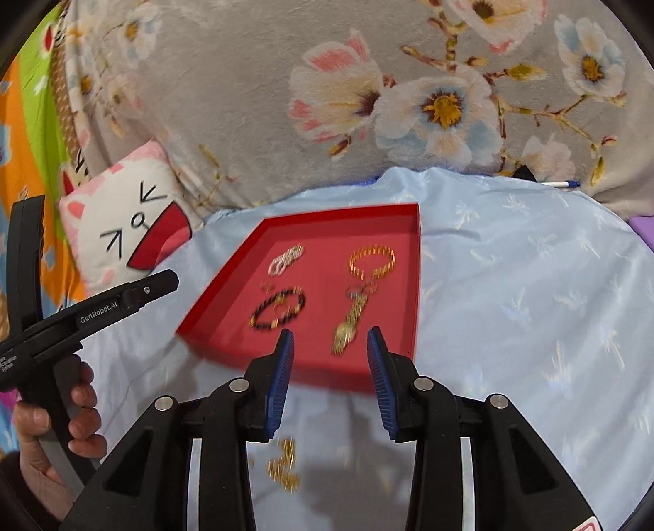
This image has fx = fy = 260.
Where in the image can you see a gold watch?
(349, 326)
distance camera point (177, 77)
Seen from the camera, point (177, 77) lies at a depth of 13.8 inches.
The red tray seen at (229, 280) further away than point (379, 472)?
yep
At which pixel can you see the cat-face pillow, and how far away, in inches?
(125, 226), 17.3 inches
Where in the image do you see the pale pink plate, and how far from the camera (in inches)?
No pale pink plate in view, so I can't say.
I want to know how far point (239, 268) is from the camera.
The distance from the camera to point (239, 268) is 13.7 inches.
